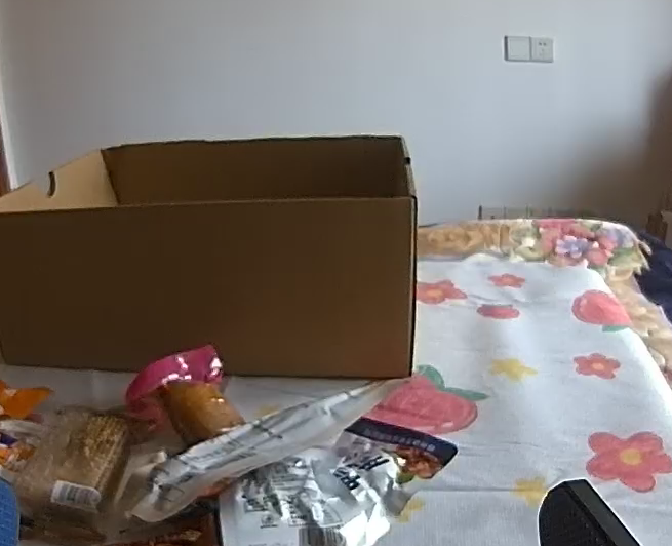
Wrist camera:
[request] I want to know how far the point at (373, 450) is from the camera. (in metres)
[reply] 0.313
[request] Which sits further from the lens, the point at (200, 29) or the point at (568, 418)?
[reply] point at (200, 29)
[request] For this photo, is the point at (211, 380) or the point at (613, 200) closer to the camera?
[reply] point at (211, 380)
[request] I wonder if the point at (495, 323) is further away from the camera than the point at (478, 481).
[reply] Yes.
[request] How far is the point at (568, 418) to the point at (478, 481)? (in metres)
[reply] 0.086
